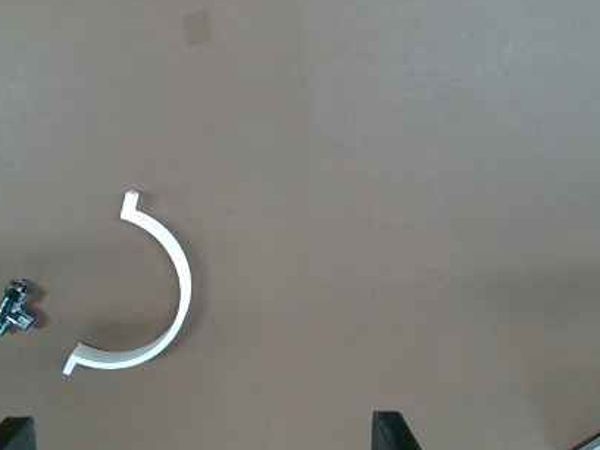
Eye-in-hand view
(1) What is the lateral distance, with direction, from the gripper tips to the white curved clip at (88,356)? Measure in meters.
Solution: Roughly 0.143 meters left.
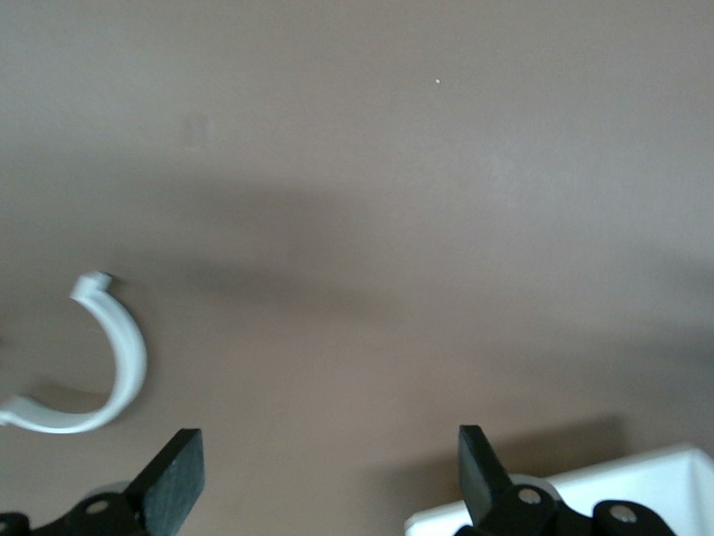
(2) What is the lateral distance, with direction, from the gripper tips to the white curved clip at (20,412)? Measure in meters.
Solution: Roughly 0.335 meters left.
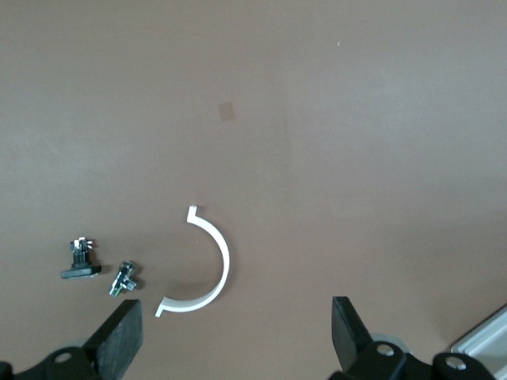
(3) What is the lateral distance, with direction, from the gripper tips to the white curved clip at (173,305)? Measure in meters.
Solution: Roughly 0.132 meters left.
